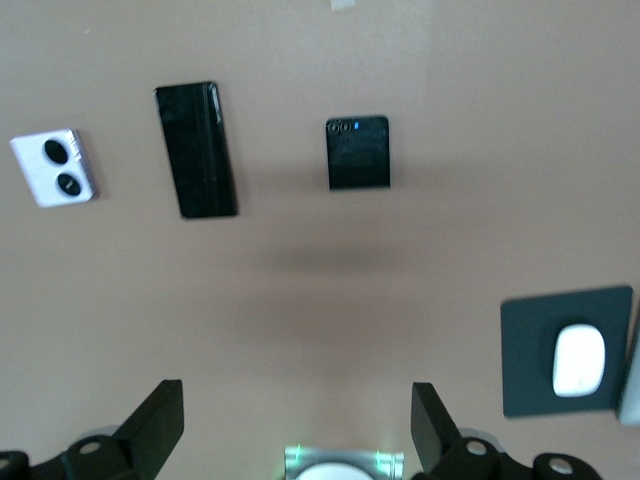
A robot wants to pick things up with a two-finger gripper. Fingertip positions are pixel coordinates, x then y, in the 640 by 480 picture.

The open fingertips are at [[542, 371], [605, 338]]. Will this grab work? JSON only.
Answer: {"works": true}

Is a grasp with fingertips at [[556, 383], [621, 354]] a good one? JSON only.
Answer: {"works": false, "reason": "finger_hits_object"}

